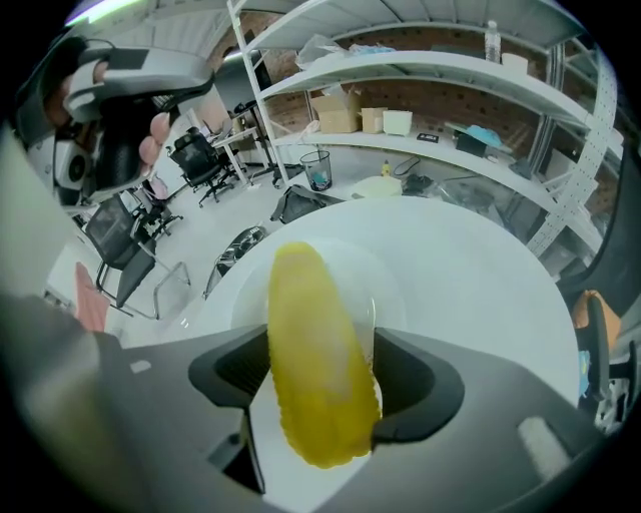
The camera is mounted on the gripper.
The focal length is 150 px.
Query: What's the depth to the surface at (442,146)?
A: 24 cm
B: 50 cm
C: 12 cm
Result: B
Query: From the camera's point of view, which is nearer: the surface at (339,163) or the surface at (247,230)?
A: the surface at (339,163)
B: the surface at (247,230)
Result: B
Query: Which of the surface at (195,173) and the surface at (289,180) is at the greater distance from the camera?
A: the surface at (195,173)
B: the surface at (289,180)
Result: A
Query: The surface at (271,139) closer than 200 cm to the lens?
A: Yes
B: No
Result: A
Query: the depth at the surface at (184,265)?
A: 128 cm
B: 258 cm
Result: A
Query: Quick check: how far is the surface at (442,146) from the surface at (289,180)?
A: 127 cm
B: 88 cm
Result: A
